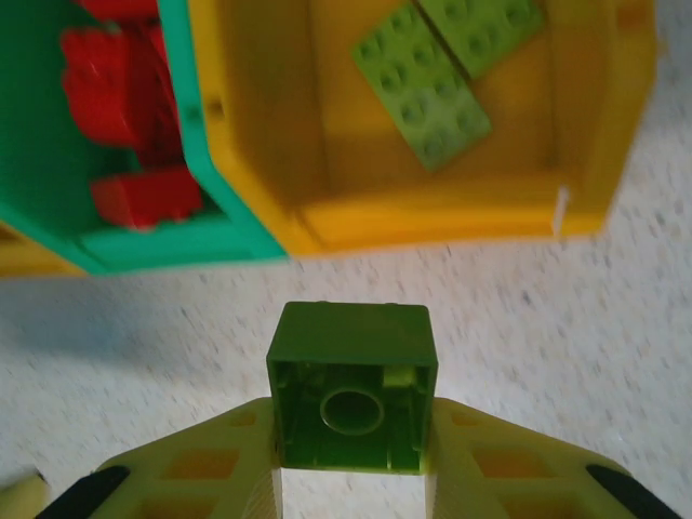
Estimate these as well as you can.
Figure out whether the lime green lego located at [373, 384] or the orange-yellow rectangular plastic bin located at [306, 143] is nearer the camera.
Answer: Going with the lime green lego.
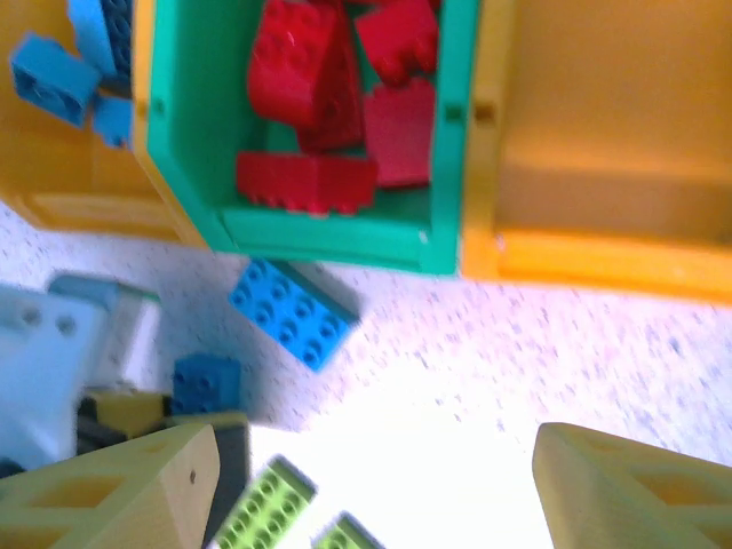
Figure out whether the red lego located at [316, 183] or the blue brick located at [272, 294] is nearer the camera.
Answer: Going with the red lego.
